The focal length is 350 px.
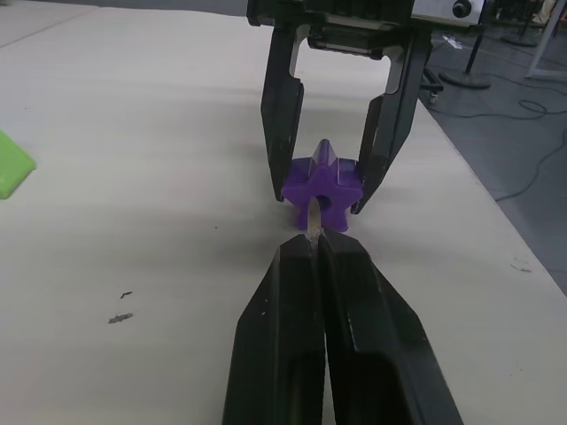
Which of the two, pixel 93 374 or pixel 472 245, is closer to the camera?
pixel 93 374

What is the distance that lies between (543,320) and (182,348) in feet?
0.424

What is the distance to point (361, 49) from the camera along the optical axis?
0.520ft

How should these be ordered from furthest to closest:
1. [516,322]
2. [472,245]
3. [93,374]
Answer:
[472,245], [516,322], [93,374]

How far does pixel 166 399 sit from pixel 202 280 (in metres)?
0.043

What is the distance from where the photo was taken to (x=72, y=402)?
9.7cm

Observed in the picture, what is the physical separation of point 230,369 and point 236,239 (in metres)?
0.091

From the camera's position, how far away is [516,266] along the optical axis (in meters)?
0.148

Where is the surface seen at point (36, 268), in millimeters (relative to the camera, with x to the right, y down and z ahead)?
(-94, 22, 133)

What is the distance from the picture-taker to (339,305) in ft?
0.223

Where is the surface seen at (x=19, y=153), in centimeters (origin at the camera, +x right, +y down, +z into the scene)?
(-13.3, -3.0, 17.7)

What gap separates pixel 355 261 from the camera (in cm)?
7.7

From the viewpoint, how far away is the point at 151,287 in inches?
5.05

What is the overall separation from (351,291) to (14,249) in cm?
14.0

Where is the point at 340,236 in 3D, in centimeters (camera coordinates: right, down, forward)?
(1.5, 0.6, 8.9)

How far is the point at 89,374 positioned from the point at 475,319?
0.427 ft

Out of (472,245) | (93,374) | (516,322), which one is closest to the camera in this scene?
(93,374)

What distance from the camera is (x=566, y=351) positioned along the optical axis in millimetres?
118

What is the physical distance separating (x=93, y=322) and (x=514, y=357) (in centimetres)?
14.1

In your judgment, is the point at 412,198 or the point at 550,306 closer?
the point at 550,306

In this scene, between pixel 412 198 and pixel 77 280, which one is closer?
pixel 77 280

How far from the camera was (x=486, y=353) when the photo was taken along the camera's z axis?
11.6cm

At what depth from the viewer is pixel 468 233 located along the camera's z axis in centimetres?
16.3
